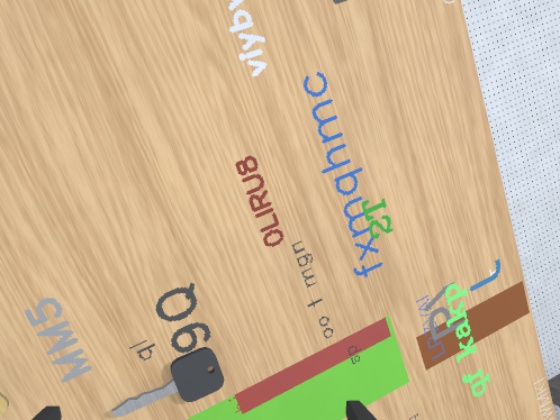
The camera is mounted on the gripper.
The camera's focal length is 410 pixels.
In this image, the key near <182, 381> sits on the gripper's left.
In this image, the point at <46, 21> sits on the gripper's left.
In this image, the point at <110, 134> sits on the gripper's left.
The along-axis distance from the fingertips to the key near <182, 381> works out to 6.0 centimeters.
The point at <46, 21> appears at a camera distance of 18.1 centimeters.
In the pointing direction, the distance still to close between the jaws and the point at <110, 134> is 8.5 centimeters.
